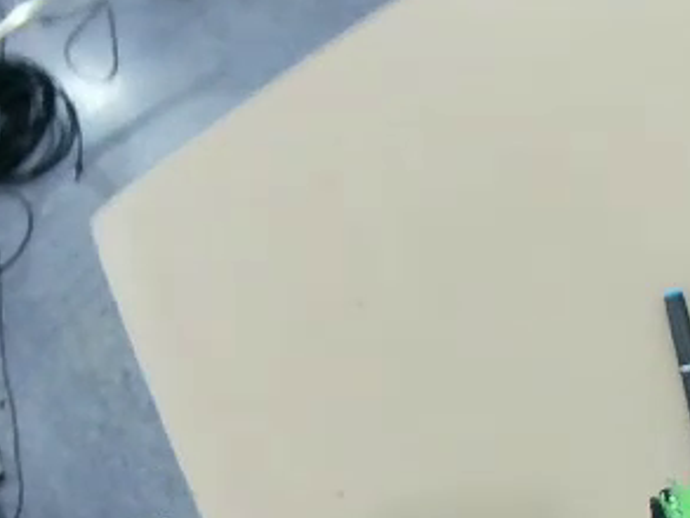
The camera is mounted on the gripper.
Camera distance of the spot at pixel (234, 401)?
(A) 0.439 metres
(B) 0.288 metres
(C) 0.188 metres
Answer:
(A)
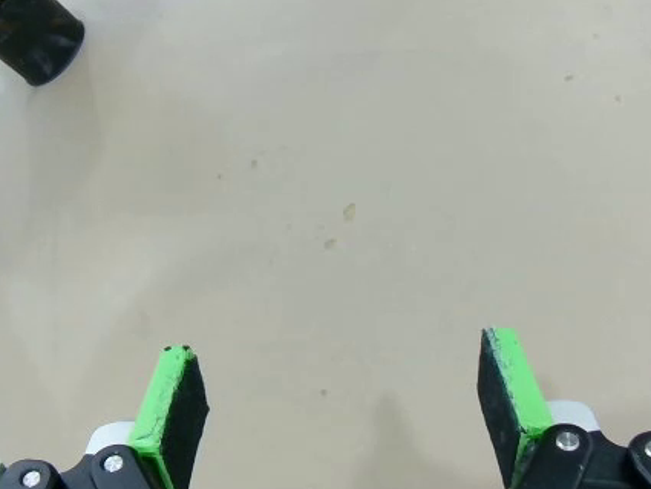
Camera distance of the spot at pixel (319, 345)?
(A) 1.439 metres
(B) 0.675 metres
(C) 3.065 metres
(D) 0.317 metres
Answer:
(D)
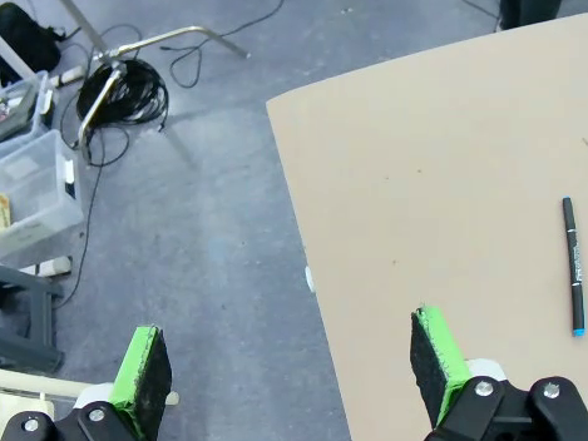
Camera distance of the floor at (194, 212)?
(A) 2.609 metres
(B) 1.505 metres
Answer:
(B)
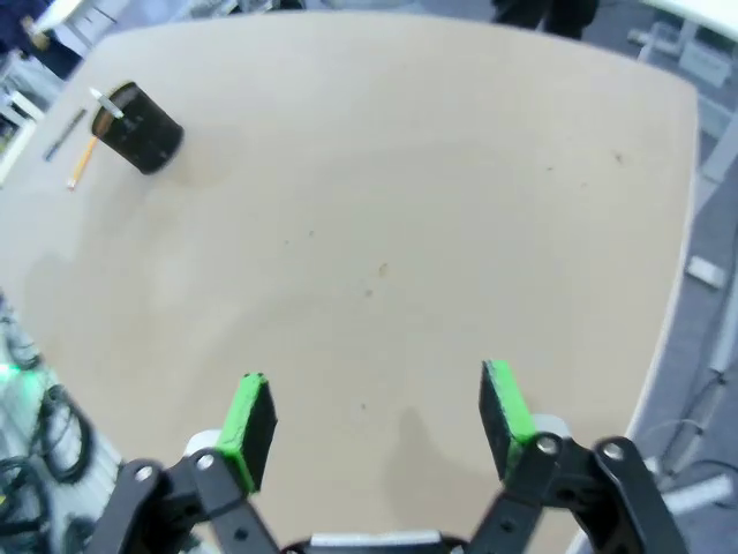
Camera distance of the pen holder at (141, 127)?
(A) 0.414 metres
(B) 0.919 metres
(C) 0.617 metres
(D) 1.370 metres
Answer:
(A)
